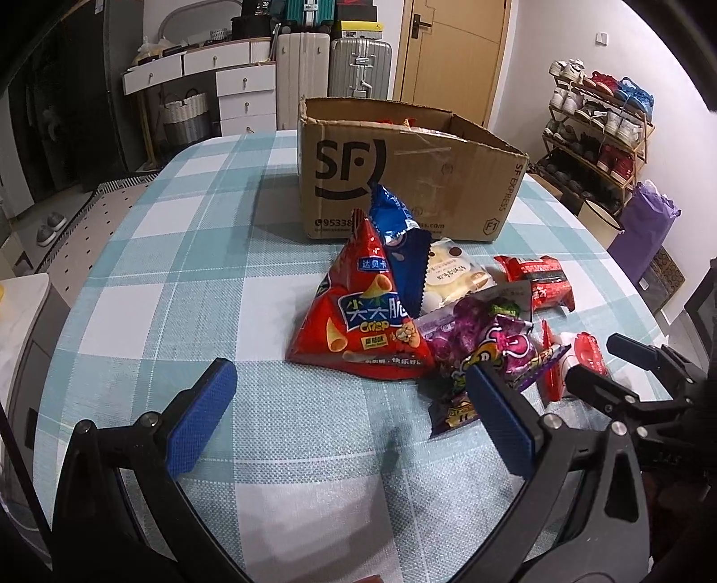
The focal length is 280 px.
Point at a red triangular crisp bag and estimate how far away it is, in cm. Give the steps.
Location: (358, 318)
Opposite edges: (320, 283), (421, 332)
Apparent size = √((421 - 320)² + (332 - 283)²) = 112 px
Real size ≈ 6.3 cm
Distance from the camera = focal length × real size / apparent size = 280 × 6.3 / 112 = 15.8 cm
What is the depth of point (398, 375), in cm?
15.3
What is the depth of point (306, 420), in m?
0.137
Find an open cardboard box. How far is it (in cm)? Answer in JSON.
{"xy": [403, 179], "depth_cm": 20.2}
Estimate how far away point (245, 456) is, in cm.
11.8
